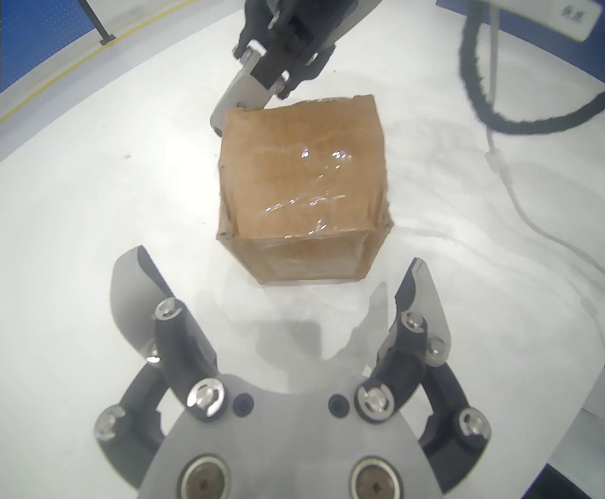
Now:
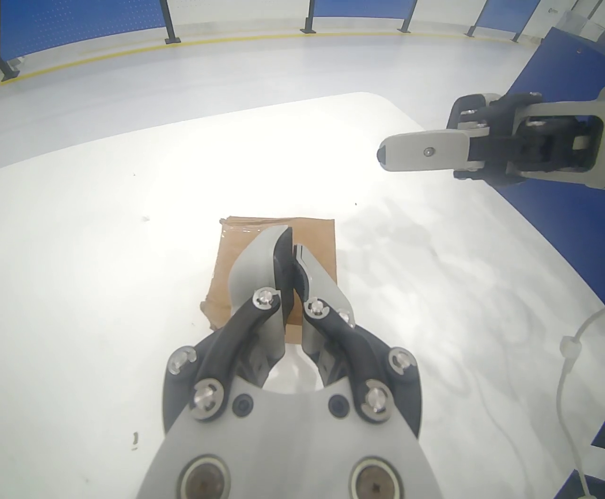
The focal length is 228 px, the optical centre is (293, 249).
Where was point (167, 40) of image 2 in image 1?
[102, 42]
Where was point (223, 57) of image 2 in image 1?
[161, 35]
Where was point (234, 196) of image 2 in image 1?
[206, 107]
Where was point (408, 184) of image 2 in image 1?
[385, 38]
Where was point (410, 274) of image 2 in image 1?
[413, 113]
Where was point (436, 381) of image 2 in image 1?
[471, 196]
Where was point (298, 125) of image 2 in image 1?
hidden
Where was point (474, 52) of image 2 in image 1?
out of view
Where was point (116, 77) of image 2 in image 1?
[68, 97]
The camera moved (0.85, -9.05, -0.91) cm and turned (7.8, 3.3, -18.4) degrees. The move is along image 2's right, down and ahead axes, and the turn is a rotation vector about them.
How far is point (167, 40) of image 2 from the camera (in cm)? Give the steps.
In image 1: (102, 42)
Lens distortion: too large to triangulate
Depth ~ 212.9 cm
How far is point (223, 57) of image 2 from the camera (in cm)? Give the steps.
In image 1: (161, 35)
Lens distortion: too large to triangulate
Depth ~ 203.7 cm
